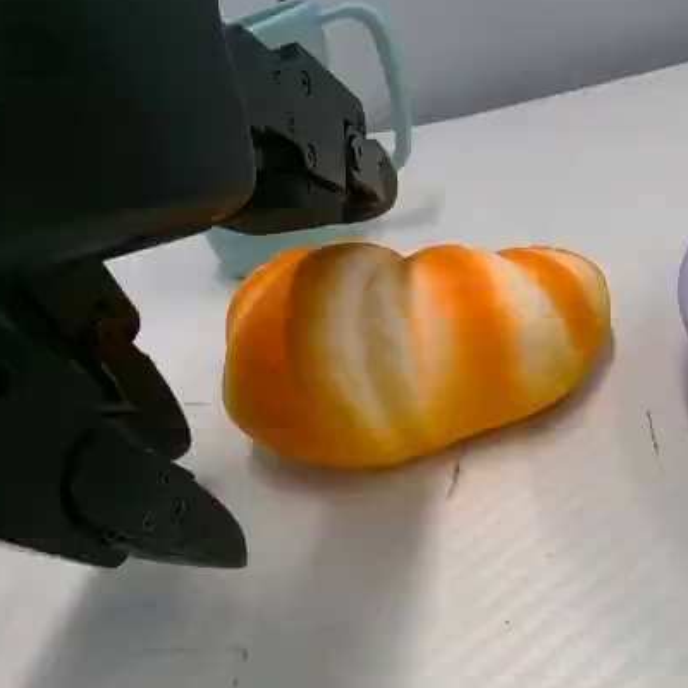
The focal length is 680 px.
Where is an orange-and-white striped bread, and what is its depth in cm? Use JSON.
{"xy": [374, 356], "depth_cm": 15.8}
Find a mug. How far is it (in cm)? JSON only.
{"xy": [293, 21], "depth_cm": 24.7}
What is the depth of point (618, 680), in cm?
11.4
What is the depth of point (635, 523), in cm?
13.8
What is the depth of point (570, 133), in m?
0.34
